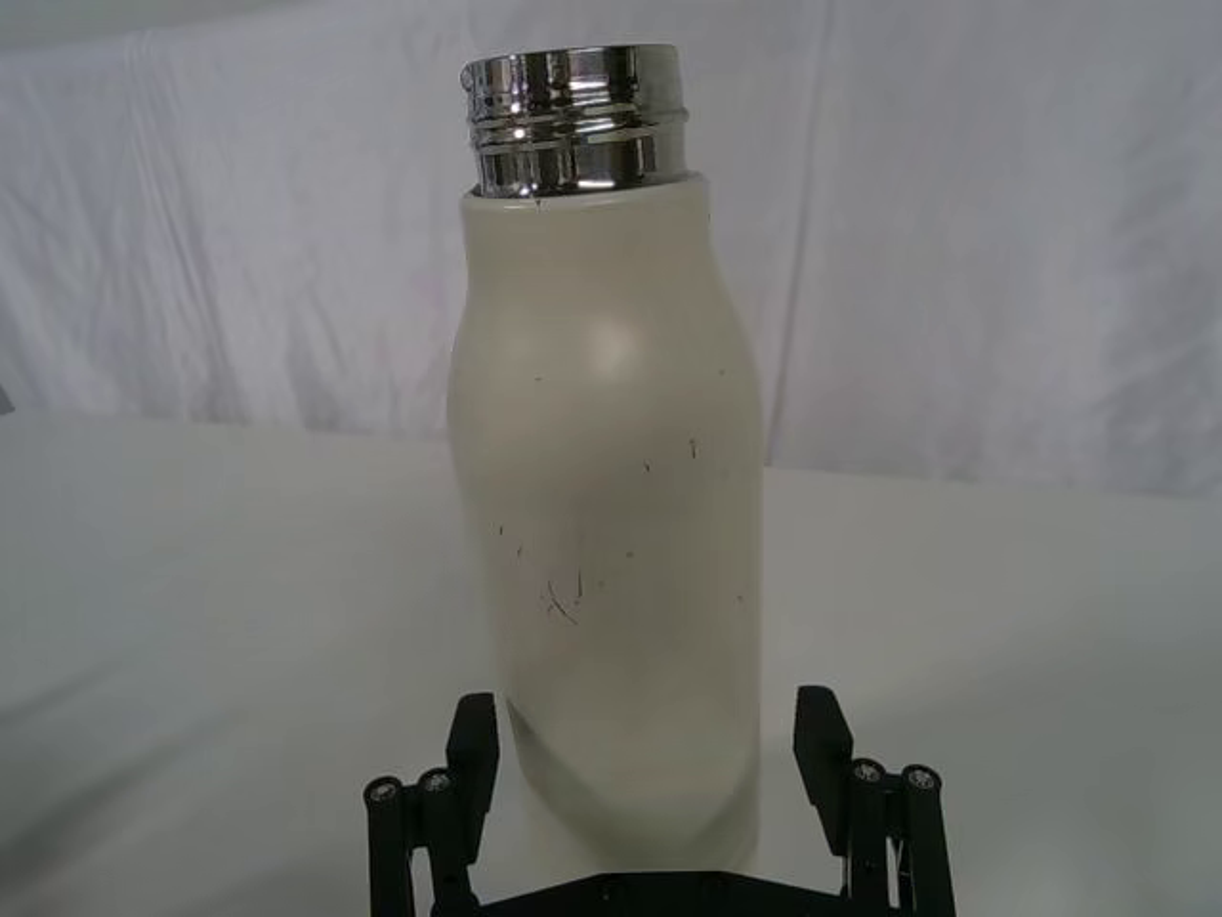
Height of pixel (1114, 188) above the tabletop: 164 mm.
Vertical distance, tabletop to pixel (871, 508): 0 mm.
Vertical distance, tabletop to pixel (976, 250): 131 mm.
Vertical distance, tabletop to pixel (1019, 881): 0 mm.
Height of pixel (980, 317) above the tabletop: 90 mm.
